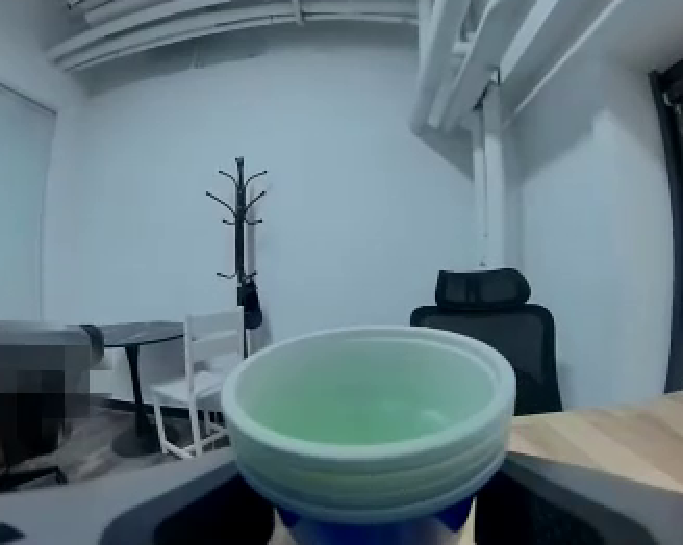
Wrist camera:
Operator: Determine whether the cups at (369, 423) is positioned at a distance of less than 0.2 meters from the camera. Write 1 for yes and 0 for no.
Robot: 1
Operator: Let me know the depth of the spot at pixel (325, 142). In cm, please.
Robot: ~194.3 centimeters.
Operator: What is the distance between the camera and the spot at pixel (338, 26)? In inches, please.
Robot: ~75.5 inches.
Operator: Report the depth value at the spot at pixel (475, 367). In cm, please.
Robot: ~7.4 centimeters.
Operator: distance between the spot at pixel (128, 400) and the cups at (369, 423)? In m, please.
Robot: ~2.867 meters.
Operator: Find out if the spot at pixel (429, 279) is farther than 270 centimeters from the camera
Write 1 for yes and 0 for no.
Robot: 0
